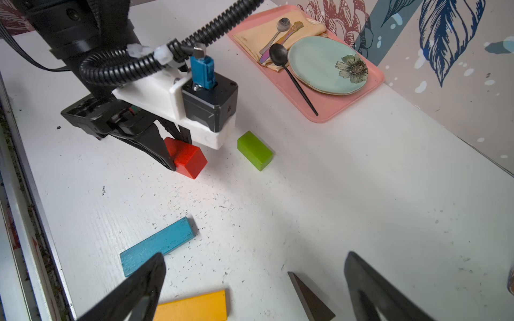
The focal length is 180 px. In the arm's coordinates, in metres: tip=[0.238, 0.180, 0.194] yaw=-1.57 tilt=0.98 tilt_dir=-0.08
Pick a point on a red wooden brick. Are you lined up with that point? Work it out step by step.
Red wooden brick: at (186, 156)
Where the gripper would land, going straight down: (240, 265)
Gap right in the picture ≈ -0.076 m
Gap up in the picture ≈ 0.105 m
Picture right, in the arm's axes = (cos(yaw), sin(yaw)) = (cos(-1.57), sin(-1.57)) = (0.001, -1.000)
Picture up, in the arm's axes = (-sin(yaw), cos(yaw)) = (1.000, 0.001)
Move = gap right × picture right + gap up × picture up = -0.076 × (0.001, -1.000) + 0.105 × (1.000, 0.001) = (0.105, 0.076) m
Target = tip + move = (0.238, 0.180) + (0.105, 0.076) = (0.343, 0.256) m
Length of the move = √(0.105² + 0.076²) = 0.130 m
Lined up (within 0.02 m)? 0.130 ≥ 0.02, so no
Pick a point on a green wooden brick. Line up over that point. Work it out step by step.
Green wooden brick: at (254, 149)
Where the gripper would land, going straight down: (240, 265)
Gap right in the picture ≈ 0.013 m
Gap up in the picture ≈ 0.160 m
Picture right, in the arm's axes = (cos(yaw), sin(yaw)) = (cos(-1.57), sin(-1.57)) = (0.001, -1.000)
Picture up, in the arm's axes = (-sin(yaw), cos(yaw)) = (1.000, 0.001)
Move = gap right × picture right + gap up × picture up = 0.013 × (0.001, -1.000) + 0.160 × (1.000, 0.001) = (0.160, -0.013) m
Target = tip + move = (0.238, 0.180) + (0.160, -0.013) = (0.398, 0.167) m
Length of the move = √(0.160² + (-0.013)²) = 0.161 m
Lined up before moving (within 0.02 m)? 0.161 ≥ 0.02, so no
